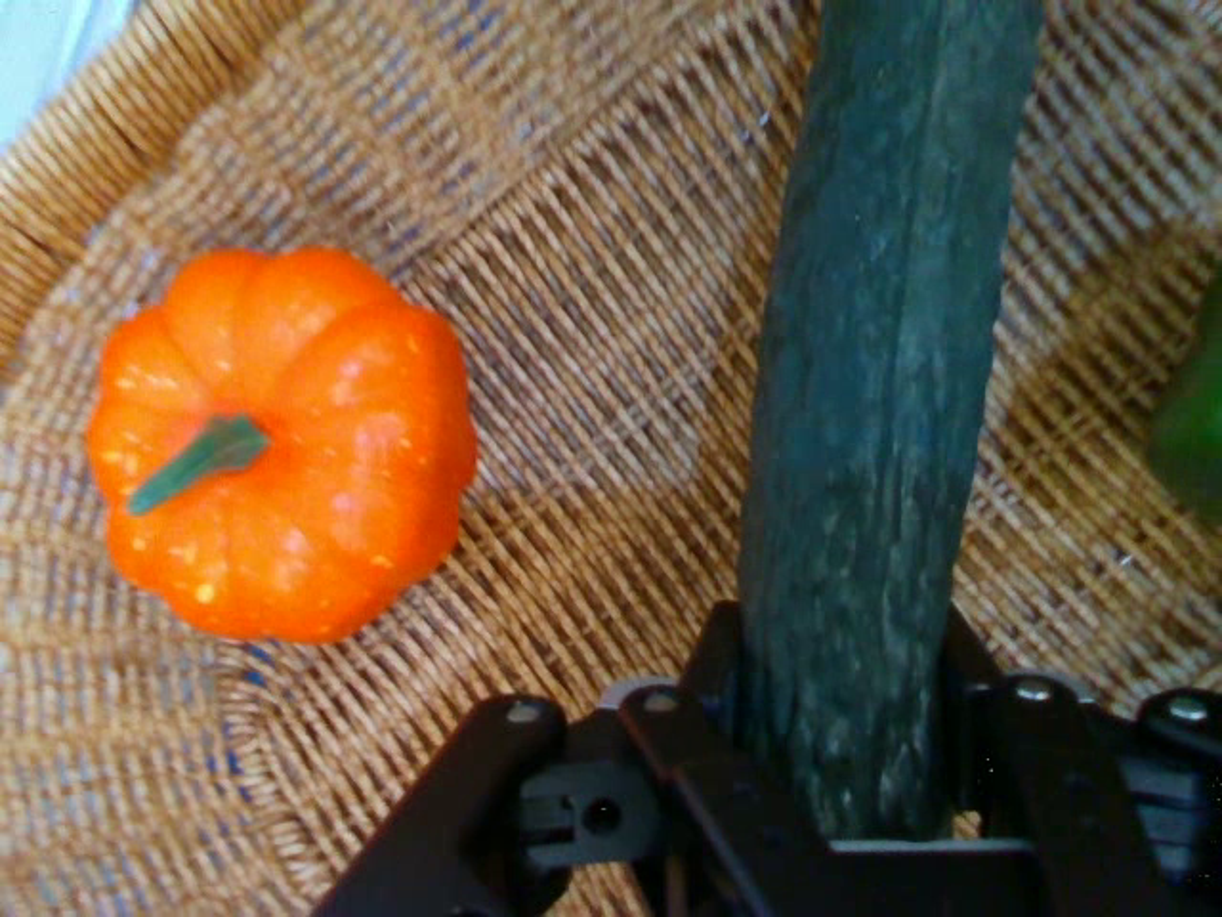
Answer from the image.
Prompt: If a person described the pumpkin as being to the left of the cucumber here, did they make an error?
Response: No.

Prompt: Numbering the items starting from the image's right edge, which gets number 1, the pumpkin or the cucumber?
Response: The cucumber.

